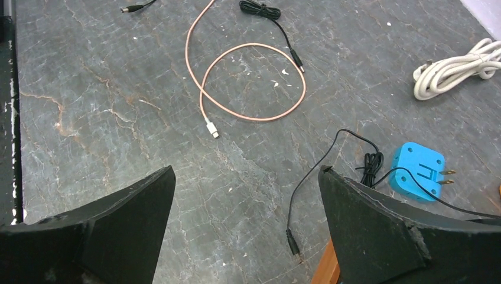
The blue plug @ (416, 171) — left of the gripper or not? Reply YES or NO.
NO

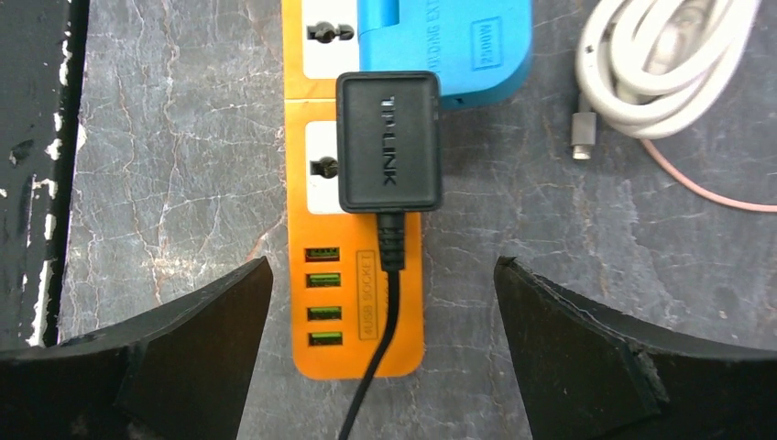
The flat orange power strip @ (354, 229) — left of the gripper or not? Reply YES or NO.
YES

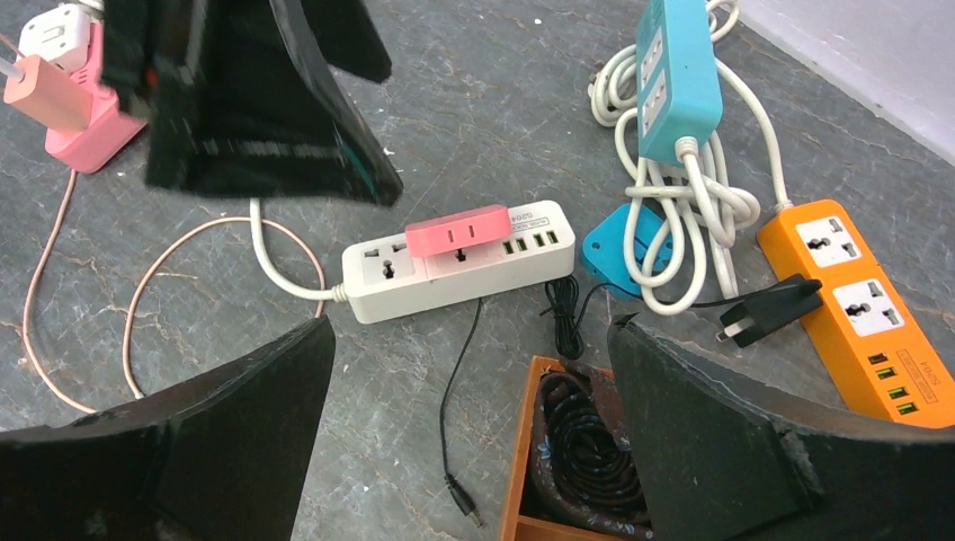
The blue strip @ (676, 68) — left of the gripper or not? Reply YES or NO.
NO

